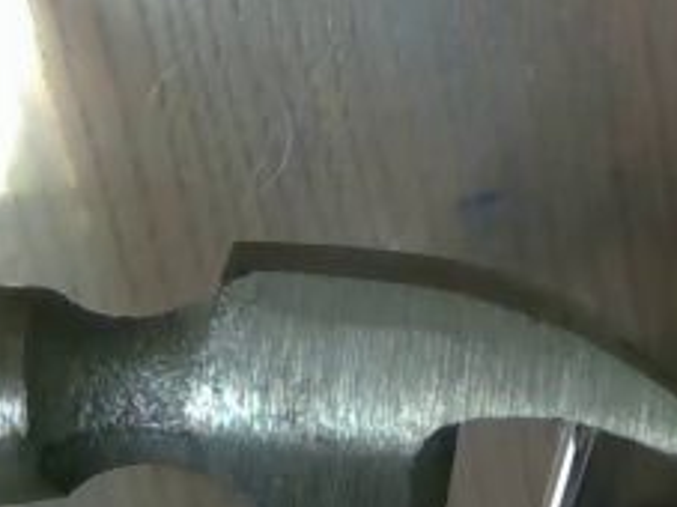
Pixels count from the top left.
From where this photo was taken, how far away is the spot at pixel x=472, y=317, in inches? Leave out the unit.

3.2

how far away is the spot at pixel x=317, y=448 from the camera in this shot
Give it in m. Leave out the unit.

0.081

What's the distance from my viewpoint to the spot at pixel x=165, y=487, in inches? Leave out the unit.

5.9

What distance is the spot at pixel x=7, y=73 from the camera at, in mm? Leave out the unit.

139

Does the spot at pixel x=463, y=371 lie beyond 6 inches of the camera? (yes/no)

No.

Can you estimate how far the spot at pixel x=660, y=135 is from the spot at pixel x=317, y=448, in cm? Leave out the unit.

7.2

